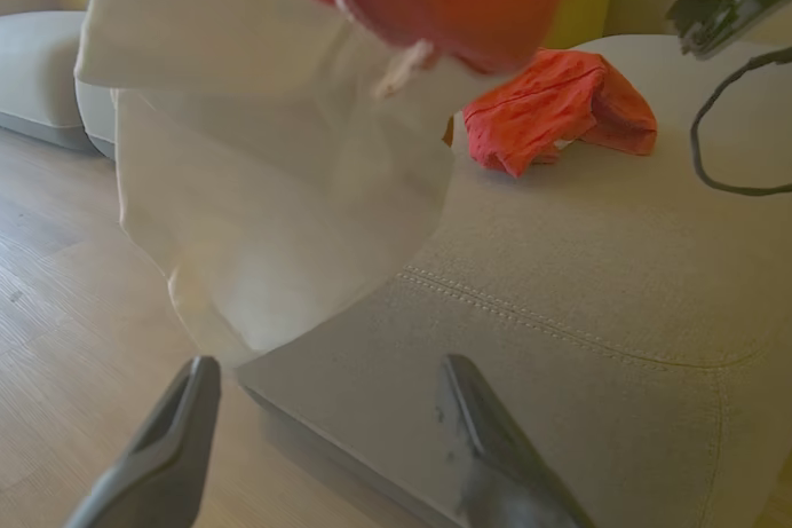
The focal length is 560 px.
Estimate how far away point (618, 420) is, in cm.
36.7
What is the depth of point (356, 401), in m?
0.54
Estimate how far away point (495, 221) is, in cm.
46.3
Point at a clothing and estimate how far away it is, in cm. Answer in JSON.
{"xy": [569, 100], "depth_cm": 47.4}
